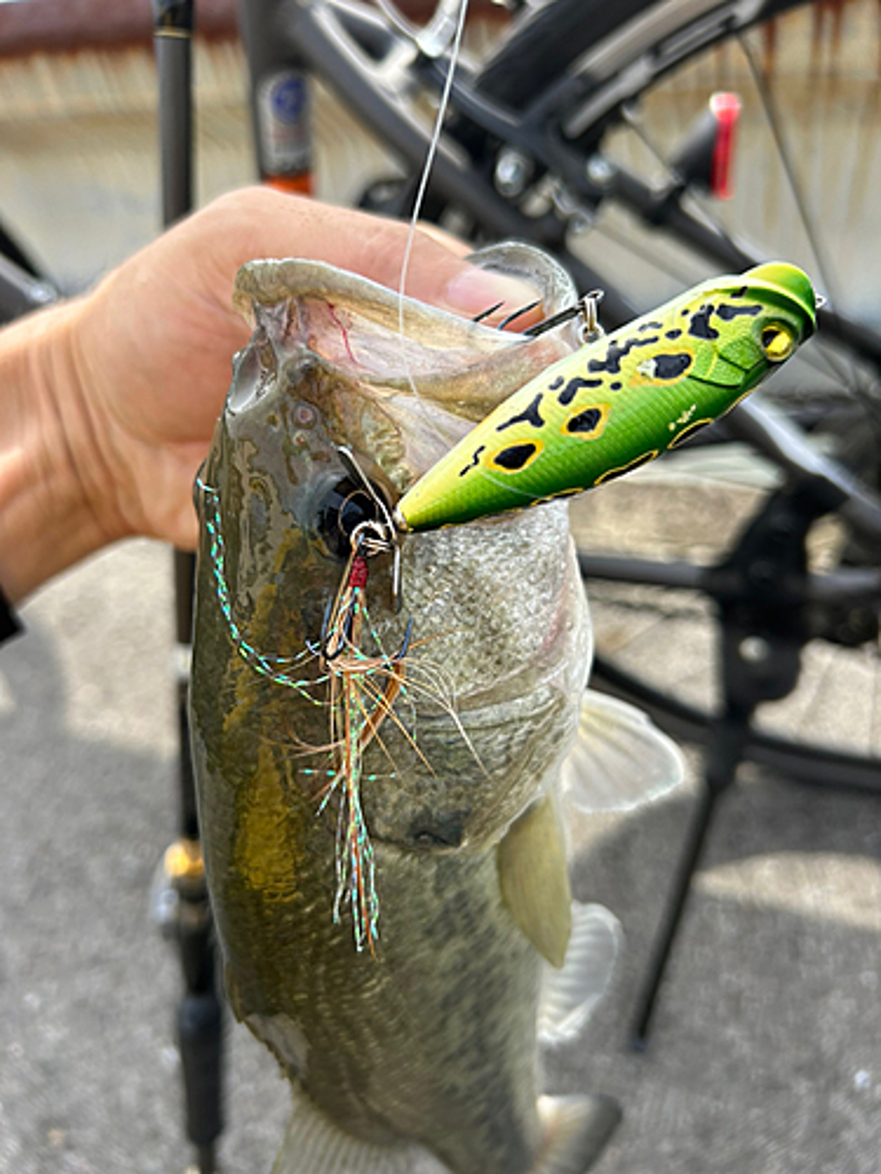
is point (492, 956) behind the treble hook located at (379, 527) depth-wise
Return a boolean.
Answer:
True
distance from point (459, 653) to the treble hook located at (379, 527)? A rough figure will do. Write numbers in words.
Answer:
Thirty-two millimetres
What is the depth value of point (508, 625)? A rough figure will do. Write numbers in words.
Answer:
Two hundred thirty-four millimetres
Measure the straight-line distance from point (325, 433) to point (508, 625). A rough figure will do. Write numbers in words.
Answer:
Forty-five millimetres
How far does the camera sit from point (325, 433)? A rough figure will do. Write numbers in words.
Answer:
Two hundred seventeen millimetres
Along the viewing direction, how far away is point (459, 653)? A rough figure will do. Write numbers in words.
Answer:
Two hundred thirty-two millimetres
